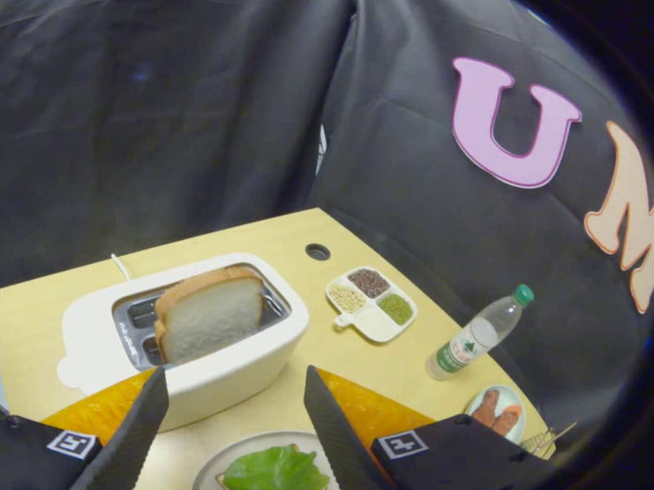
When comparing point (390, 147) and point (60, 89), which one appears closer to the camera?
point (60, 89)

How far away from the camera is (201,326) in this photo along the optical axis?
194 mm

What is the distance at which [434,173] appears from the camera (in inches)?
24.00

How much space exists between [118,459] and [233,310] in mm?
169

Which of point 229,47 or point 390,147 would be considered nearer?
point 229,47

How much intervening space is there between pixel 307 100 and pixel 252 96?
0.442 feet

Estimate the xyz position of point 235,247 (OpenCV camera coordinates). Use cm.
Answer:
(-17.7, 0.4, 54.3)

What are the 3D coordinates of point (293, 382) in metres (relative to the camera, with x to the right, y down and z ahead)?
(-0.035, 0.211, 0.348)

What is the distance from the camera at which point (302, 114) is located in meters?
0.658

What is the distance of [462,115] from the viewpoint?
1.689 ft

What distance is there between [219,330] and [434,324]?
1.516 ft

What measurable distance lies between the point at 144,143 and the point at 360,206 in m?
0.558

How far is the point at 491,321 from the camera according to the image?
34.7 centimetres

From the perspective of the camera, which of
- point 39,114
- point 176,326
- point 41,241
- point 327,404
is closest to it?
point 327,404

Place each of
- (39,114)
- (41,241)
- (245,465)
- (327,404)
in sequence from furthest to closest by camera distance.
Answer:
(41,241), (39,114), (245,465), (327,404)

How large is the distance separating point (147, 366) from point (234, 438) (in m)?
0.190

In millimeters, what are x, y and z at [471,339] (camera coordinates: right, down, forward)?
(223, 148, 366)

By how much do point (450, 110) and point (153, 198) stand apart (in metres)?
0.733

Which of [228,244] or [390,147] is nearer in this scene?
[228,244]

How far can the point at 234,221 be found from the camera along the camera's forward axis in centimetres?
77.9

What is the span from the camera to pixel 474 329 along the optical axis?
0.367 metres

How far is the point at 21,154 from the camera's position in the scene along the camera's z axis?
1.014 feet

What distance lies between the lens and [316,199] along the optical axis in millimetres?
817
